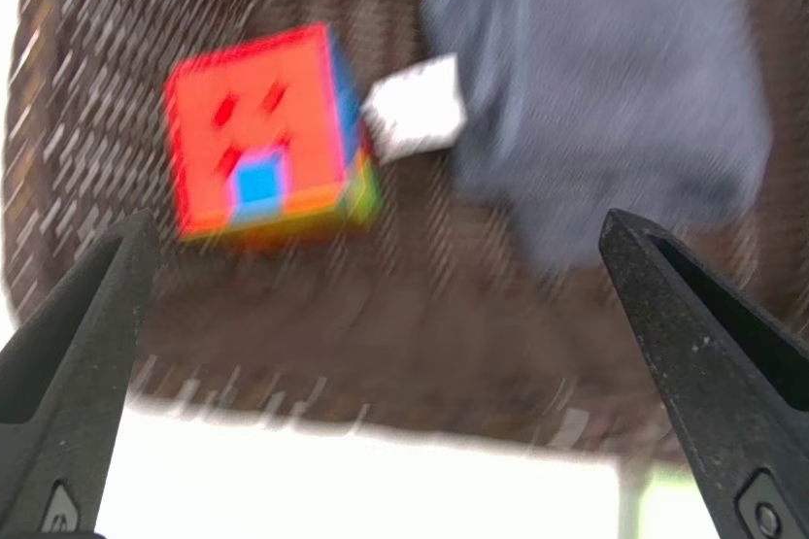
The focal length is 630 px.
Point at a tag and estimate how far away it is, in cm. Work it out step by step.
Position in the image: (418, 109)
Opposite edges: (365, 122), (462, 98)
Span in pixels = sqrt((462 - 365)^2 + (122 - 98)^2) = 100 px
Actual span ≈ 3.6 cm
Distance = focal length * actual span / span in pixels = 630 * 3.6 / 100 = 22.7 cm
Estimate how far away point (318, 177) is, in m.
0.199
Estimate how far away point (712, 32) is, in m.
0.203
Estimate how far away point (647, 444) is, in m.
0.146
